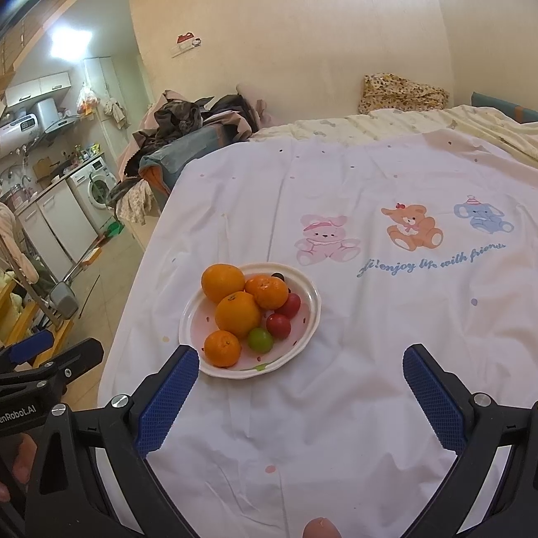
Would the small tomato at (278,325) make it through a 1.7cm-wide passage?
no
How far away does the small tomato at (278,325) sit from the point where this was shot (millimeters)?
310
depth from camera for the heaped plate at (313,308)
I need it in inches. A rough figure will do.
13
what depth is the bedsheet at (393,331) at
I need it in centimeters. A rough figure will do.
29
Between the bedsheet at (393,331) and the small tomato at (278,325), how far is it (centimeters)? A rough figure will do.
14
